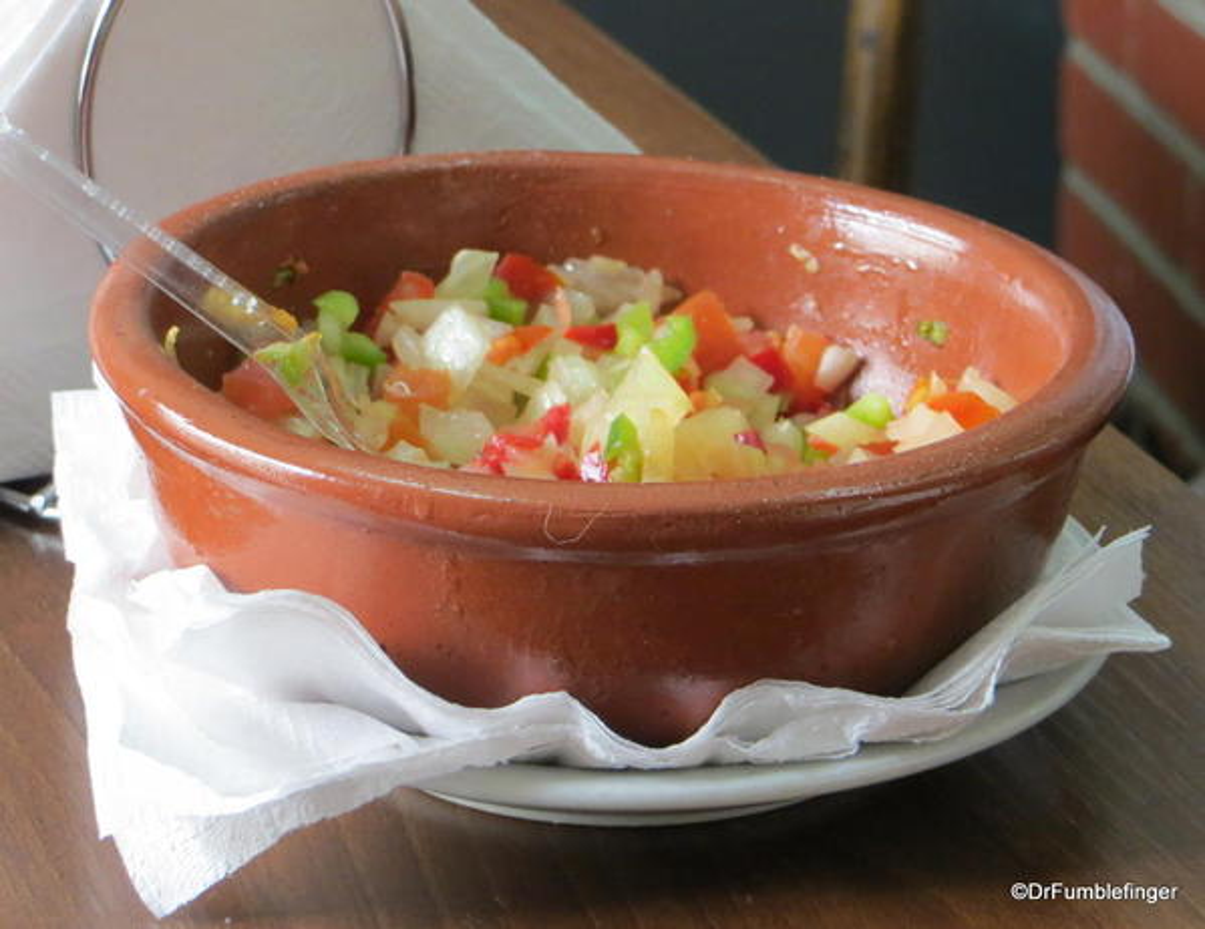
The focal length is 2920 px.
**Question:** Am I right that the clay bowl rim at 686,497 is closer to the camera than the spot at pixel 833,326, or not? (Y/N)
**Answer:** Y

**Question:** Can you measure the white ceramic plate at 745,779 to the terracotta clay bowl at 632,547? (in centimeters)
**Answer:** 4.2 cm

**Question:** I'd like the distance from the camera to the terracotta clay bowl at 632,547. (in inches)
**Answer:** 16.9 in

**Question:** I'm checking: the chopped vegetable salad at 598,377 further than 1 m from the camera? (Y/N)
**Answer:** N

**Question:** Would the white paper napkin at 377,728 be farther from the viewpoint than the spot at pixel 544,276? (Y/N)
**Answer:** N

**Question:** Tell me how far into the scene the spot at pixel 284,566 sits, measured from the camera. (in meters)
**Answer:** 0.454 m

